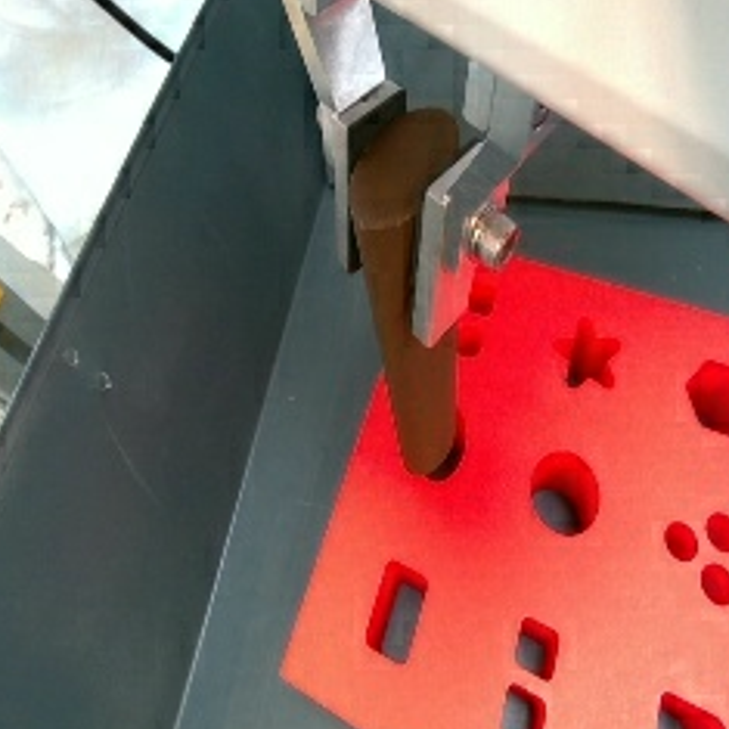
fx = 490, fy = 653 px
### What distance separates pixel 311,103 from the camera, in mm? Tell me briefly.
I'd say 428 mm.

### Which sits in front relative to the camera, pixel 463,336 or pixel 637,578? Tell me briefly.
Pixel 637,578 is closest.

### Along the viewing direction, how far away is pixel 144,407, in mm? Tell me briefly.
About 289 mm.

